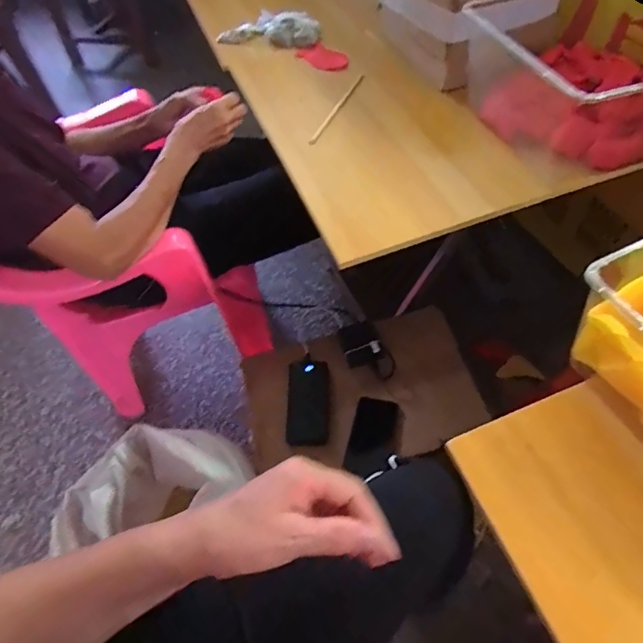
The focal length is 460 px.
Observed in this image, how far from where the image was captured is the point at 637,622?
0.38m

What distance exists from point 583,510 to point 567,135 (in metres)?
0.52

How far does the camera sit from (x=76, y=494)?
725mm

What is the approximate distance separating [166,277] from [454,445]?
1.647 feet

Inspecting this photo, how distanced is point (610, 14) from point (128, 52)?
2.43m

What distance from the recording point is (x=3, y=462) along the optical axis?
104.4 cm

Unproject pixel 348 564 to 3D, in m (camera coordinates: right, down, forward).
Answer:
(0.025, 0.221, 0.435)

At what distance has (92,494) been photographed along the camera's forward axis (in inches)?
28.38

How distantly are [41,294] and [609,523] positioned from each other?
29.13 inches

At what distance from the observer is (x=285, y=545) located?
29.6 centimetres

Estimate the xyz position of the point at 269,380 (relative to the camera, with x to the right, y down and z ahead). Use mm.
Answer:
(-105, 115, 924)

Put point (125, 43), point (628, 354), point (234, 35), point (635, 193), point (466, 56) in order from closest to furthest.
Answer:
point (628, 354)
point (466, 56)
point (635, 193)
point (234, 35)
point (125, 43)

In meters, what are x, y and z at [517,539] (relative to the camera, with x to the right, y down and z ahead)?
(0.173, 0.192, 0.419)

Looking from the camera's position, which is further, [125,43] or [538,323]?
[125,43]

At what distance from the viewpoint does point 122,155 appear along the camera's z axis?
0.85 m

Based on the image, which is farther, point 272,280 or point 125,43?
point 125,43

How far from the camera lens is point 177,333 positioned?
1201mm

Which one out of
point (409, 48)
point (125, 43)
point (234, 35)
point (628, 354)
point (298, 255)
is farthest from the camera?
point (125, 43)

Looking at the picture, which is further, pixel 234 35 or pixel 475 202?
pixel 234 35

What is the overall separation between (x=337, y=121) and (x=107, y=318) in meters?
0.53

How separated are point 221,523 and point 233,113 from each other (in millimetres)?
663

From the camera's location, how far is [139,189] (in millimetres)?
660

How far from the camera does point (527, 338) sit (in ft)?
3.40
